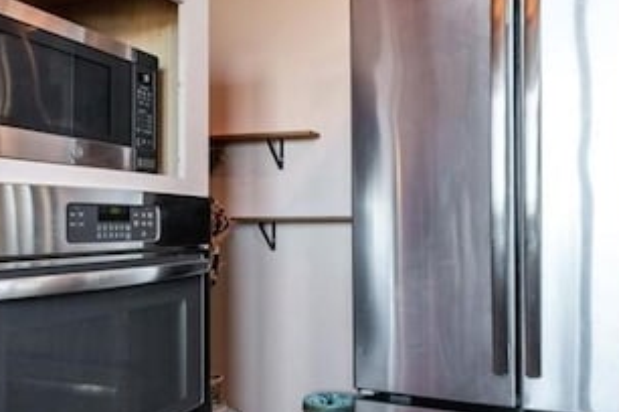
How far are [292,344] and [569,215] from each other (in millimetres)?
1368

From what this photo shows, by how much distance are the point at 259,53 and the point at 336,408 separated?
1.40 m

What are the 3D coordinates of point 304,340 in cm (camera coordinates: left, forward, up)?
(2, 253, -53)

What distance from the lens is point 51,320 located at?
1221 mm

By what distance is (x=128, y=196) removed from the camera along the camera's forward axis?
56.8 inches

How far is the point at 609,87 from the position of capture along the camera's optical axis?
1.45m

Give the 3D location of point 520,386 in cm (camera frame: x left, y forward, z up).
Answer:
(-49, 150, -42)

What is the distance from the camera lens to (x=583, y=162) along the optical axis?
57.7 inches

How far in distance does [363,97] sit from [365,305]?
54cm

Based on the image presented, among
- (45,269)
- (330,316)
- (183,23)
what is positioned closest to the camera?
(45,269)

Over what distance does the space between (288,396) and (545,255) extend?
54.9 inches

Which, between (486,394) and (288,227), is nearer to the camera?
(486,394)

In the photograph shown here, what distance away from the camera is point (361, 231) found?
169 cm

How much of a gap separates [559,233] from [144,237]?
3.12 ft

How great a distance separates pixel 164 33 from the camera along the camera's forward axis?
1.77 metres

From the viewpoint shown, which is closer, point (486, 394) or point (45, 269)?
point (45, 269)

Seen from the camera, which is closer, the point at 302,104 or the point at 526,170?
the point at 526,170

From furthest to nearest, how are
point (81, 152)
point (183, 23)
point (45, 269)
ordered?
point (183, 23), point (81, 152), point (45, 269)

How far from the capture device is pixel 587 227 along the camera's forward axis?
1.46 metres

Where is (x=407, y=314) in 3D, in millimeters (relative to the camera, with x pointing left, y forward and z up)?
(-243, 1614, -272)

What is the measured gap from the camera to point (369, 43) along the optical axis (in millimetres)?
1694

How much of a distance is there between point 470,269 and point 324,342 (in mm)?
1071

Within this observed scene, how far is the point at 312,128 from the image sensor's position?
251cm
